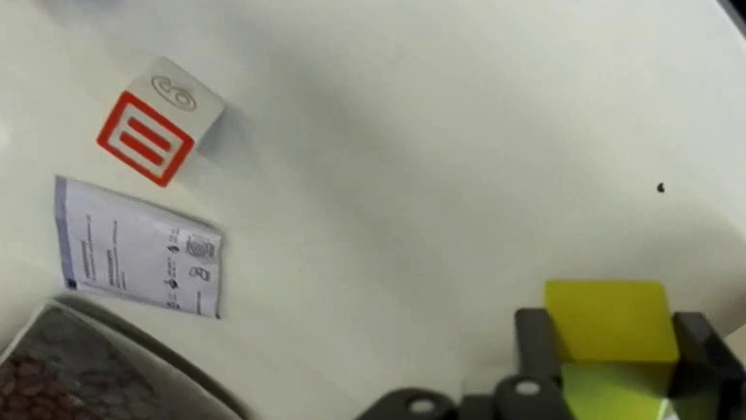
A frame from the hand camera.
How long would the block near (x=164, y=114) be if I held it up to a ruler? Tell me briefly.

My estimate is 4.2 cm.

